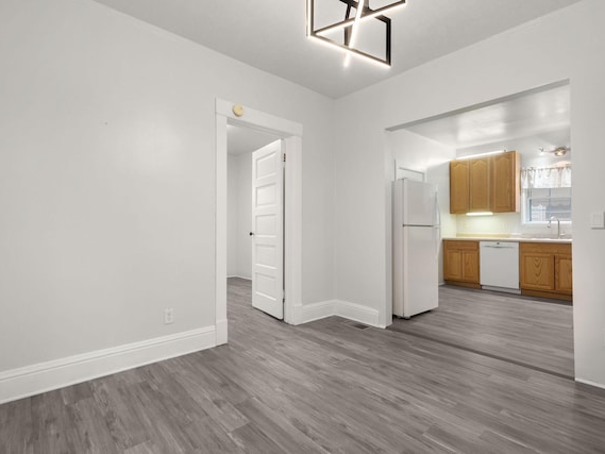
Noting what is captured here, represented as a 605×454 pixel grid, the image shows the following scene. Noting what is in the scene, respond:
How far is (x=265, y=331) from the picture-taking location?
11.4 feet

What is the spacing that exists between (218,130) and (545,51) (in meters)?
2.78

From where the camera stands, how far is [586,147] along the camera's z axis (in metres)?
2.23

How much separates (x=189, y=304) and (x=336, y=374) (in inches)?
55.9

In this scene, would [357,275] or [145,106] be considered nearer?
[145,106]

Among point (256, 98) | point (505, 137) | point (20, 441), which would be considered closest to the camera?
point (20, 441)

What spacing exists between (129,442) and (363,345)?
6.56 ft

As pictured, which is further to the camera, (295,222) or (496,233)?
(496,233)

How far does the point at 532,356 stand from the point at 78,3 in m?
4.53

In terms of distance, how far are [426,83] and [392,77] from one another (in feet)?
1.46

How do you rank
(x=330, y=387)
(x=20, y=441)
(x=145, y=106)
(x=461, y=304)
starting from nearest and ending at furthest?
(x=20, y=441), (x=330, y=387), (x=145, y=106), (x=461, y=304)

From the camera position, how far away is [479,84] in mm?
2845

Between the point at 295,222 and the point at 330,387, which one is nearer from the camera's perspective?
the point at 330,387

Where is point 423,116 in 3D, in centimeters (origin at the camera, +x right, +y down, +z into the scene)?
(123, -112, 326)

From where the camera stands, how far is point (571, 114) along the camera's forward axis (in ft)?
7.55

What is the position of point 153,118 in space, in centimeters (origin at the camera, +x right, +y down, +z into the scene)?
(-123, -90, 274)

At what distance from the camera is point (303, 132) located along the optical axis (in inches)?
151

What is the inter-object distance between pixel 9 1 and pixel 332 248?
11.5 ft

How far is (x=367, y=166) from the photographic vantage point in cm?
378

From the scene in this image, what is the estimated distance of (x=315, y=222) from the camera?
3.98 m

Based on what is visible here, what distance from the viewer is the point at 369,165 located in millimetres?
3758

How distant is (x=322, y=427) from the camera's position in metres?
1.79

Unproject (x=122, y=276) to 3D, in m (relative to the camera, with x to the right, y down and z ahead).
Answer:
(-1.40, 0.39, 2.59)
